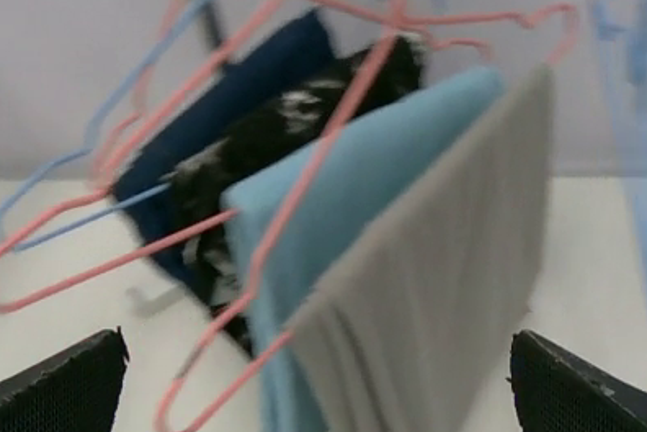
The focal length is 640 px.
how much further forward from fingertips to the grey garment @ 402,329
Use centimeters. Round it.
Approx. 14cm.
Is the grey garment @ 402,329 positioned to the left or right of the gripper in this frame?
Right.
